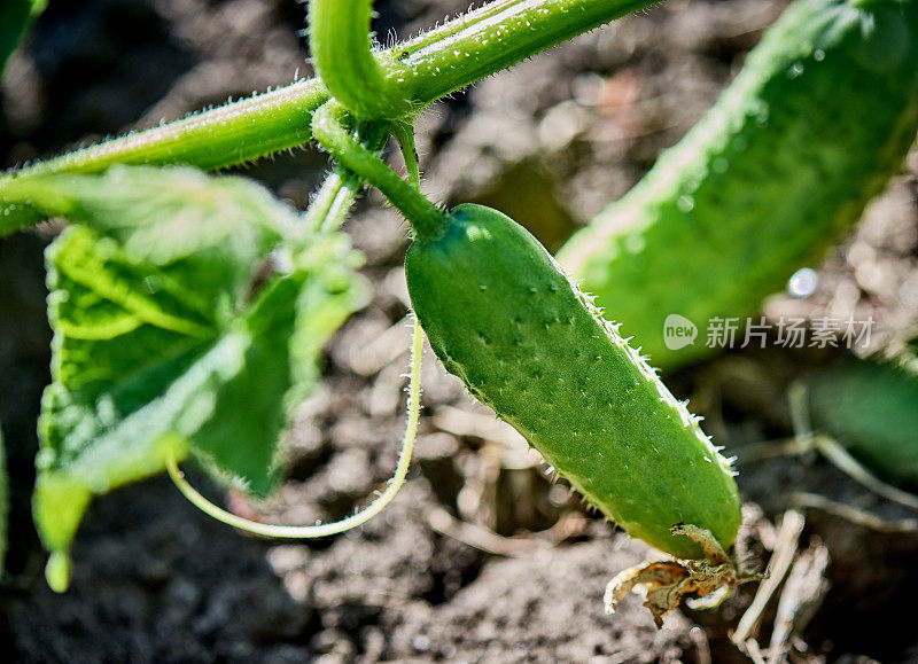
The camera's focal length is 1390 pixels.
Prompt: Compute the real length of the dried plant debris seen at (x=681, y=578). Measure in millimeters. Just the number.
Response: 31

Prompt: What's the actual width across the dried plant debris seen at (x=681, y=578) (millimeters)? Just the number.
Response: 17

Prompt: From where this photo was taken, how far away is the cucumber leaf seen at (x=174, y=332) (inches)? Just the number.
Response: 11.4

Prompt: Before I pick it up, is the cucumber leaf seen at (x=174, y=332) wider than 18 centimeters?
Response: Nope.

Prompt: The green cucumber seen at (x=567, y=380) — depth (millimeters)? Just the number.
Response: 260

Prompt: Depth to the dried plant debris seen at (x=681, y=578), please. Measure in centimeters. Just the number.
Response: 28.0

